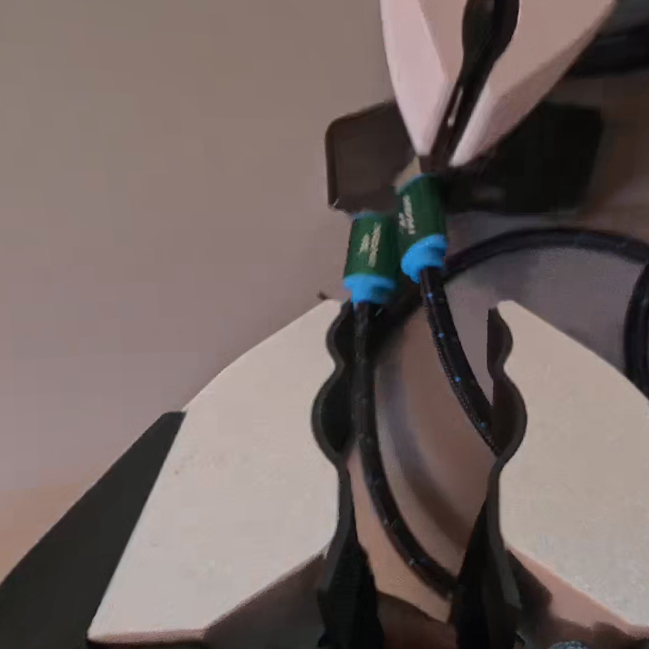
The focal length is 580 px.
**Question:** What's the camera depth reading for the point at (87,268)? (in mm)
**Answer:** Around 270 mm

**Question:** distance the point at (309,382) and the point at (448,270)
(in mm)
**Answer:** Around 113 mm

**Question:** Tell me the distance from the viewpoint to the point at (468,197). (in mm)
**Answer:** Around 194 mm

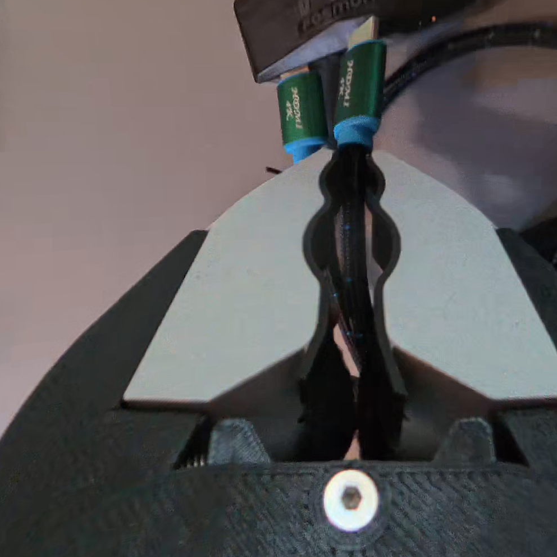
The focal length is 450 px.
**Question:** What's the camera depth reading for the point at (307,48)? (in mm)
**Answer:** Around 148 mm

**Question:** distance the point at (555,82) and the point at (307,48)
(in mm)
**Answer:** Around 83 mm

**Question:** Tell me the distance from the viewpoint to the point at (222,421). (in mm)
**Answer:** Around 70 mm

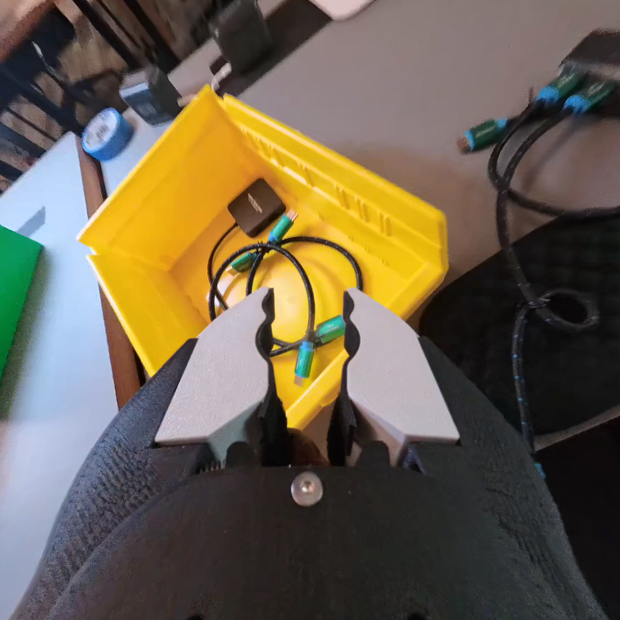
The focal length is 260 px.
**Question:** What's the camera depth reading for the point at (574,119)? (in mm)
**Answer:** Around 236 mm

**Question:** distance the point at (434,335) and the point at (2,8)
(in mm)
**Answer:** Around 2130 mm

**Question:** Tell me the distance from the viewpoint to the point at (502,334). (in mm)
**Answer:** Around 195 mm

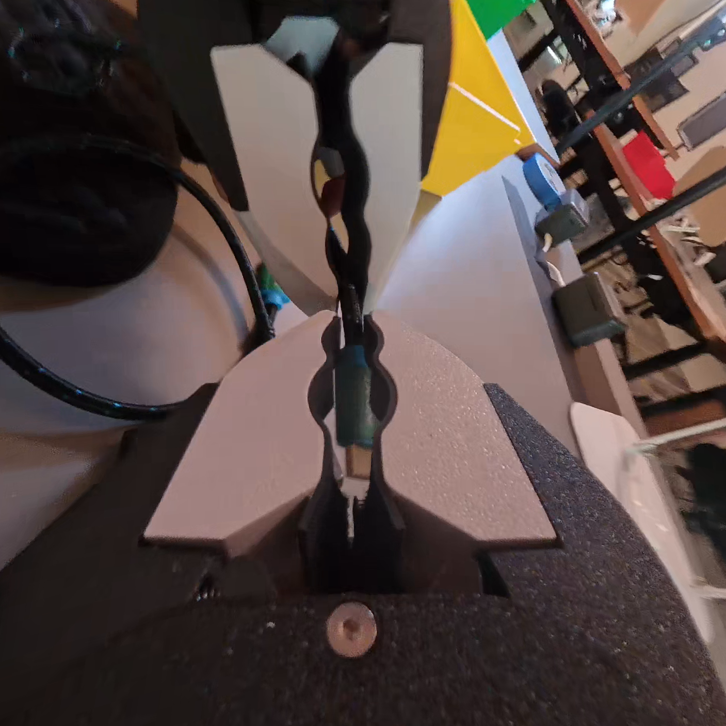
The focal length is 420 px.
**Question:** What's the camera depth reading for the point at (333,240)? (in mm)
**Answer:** Around 157 mm

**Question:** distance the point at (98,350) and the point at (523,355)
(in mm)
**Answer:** Around 374 mm

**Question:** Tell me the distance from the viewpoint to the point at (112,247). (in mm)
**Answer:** Around 177 mm

